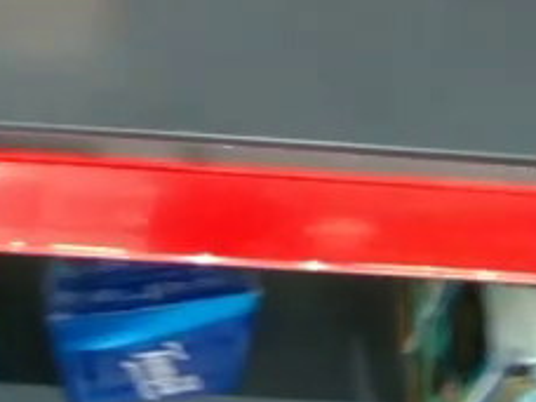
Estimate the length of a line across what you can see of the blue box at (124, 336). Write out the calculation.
Real size ≈ 14.8 cm
Edges: (52, 336), (250, 336)
Size in the image = 250 − 52 = 198 px
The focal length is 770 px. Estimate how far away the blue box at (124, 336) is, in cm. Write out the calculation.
Distance = focal length × real size / size in the image = 770 × 14.8 / 198 = 57.6 cm
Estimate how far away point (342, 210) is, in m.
0.282
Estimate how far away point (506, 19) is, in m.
0.334
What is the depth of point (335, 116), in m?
0.292
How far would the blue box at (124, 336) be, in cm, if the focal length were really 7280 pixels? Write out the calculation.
Distance = focal length × real size / size in the image = 7280 × 14.8 / 198 = 544.2 cm
